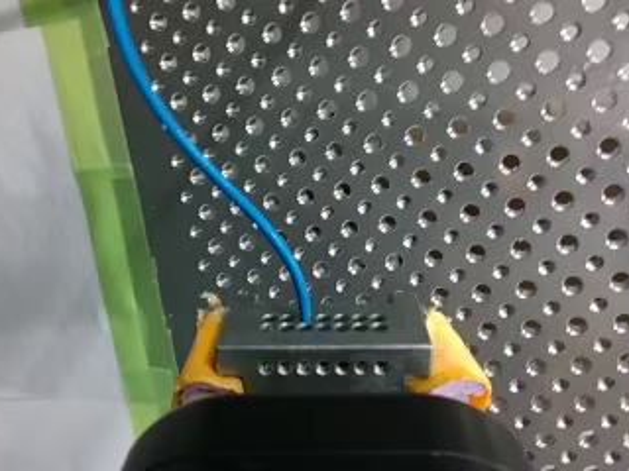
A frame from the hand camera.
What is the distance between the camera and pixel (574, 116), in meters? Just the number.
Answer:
0.256
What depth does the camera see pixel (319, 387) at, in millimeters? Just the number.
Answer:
112
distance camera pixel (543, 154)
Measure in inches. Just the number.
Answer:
10.4
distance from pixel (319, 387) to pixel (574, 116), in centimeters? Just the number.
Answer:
19.8
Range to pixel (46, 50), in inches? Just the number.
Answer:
13.1
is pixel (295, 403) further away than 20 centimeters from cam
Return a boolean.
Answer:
False
